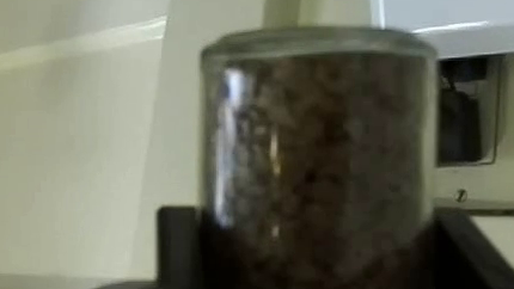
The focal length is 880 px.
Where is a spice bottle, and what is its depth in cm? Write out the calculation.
Pixel: (322, 153)
Endpoints: (205, 234), (425, 241)
Size in the image = √((425 − 205)² + (241 − 234)²) = 220 px
True size ≈ 3.8 cm
Distance = focal length × true size / size in the image = 880 × 3.8 / 220 = 15.2 cm
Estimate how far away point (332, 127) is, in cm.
14.7
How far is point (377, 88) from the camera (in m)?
0.15
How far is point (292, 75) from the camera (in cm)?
14.7
